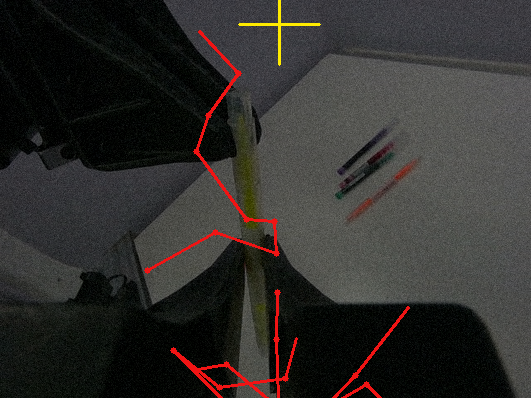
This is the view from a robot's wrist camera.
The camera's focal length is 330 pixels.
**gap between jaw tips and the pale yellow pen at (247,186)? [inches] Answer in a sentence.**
From the end effector fingertips to the pale yellow pen at (247,186) it is 1.4 inches.

